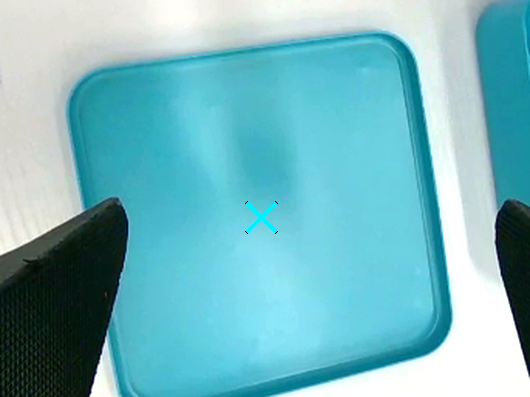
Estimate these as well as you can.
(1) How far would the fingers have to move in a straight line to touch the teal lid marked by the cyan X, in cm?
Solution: 18.4
